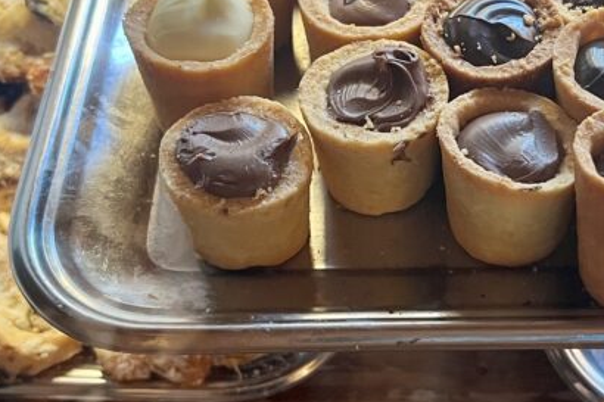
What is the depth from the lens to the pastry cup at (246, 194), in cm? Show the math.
Edges: (236, 97), (236, 271)
True size parallel to the image plane ≈ 5.2 cm
Size in the image = 271 - 97 = 174 px
Focal length ≈ 1130 px
Distance from the camera = focal length × true size / size in the image = 1130 × 5.2 / 174 = 33.8 cm
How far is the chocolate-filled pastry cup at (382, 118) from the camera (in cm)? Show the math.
Edges: (373, 40), (373, 217)
True size parallel to the image plane ≈ 5.5 cm
Size in the image = 217 - 40 = 177 px
Distance from the camera = focal length × true size / size in the image = 1130 × 5.5 / 177 = 35.1 cm
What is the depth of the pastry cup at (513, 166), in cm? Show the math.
Edges: (506, 89), (506, 267)
True size parallel to the image plane ≈ 5.4 cm
Size in the image = 267 - 89 = 178 px
Distance from the camera = focal length × true size / size in the image = 1130 × 5.4 / 178 = 34.3 cm
